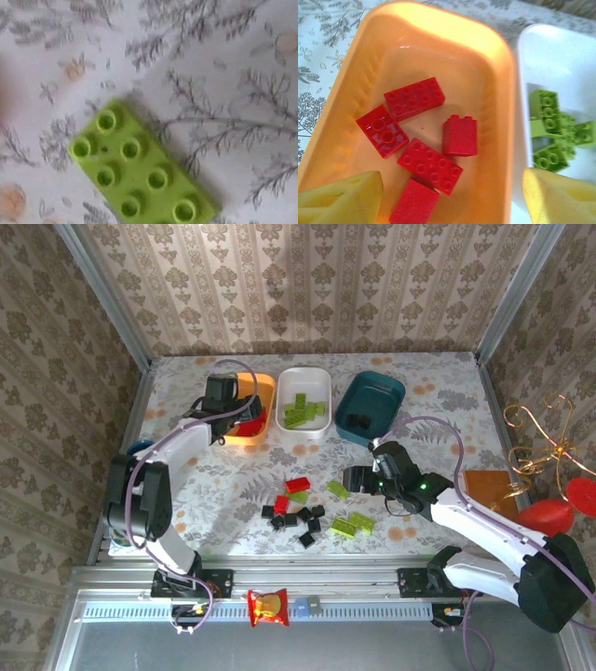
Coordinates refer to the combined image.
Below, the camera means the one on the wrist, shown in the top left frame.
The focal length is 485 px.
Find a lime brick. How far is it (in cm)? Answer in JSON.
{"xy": [142, 180], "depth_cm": 19.2}
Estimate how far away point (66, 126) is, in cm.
22.2
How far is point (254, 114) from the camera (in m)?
0.189
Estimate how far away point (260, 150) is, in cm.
18.6
